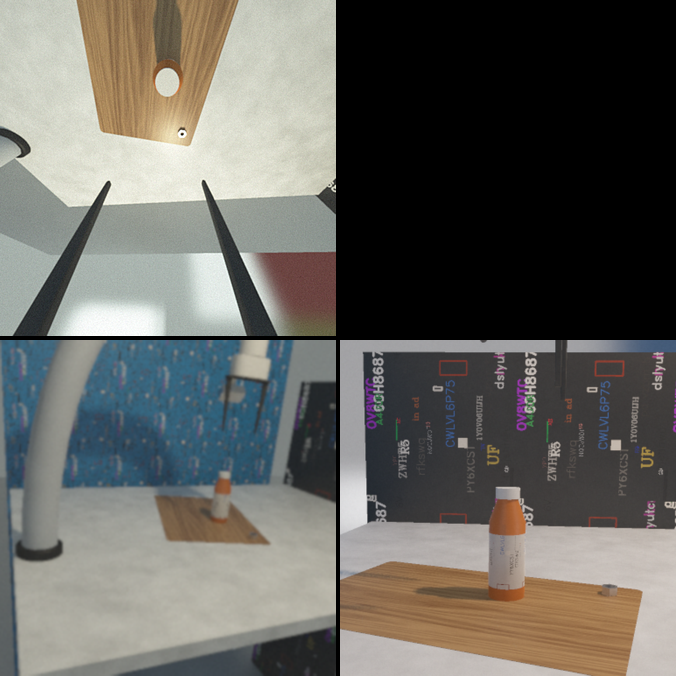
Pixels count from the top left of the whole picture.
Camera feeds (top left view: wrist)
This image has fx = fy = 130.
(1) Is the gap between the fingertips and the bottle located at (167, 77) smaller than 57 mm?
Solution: No.
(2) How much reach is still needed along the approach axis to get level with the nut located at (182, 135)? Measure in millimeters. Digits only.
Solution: 244
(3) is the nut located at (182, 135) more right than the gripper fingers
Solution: Yes.
